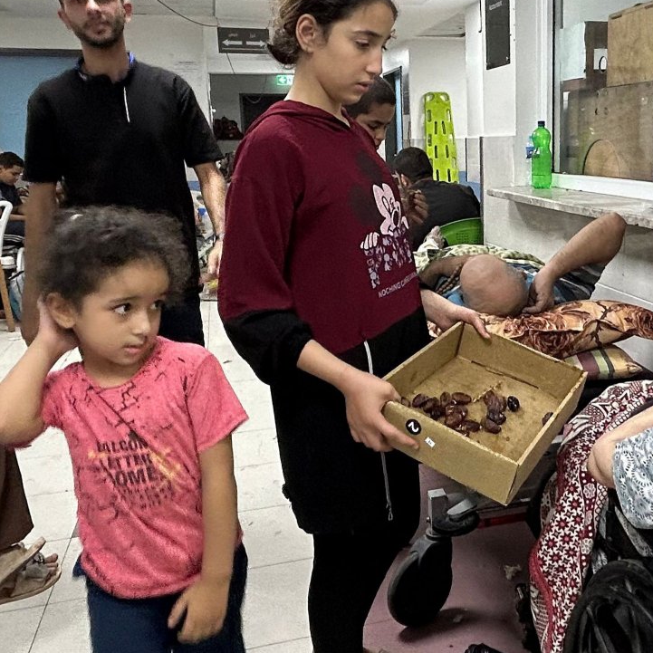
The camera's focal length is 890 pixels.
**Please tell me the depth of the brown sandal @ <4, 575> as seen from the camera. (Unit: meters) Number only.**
1.73

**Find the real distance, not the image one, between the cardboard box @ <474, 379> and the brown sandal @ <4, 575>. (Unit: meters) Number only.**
0.97

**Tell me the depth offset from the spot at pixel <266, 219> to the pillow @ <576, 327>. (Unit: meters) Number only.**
0.64

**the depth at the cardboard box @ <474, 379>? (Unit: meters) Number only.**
1.57

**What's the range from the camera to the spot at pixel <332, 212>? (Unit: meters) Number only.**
1.29

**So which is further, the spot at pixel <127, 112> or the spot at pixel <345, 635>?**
spot at pixel <127, 112>

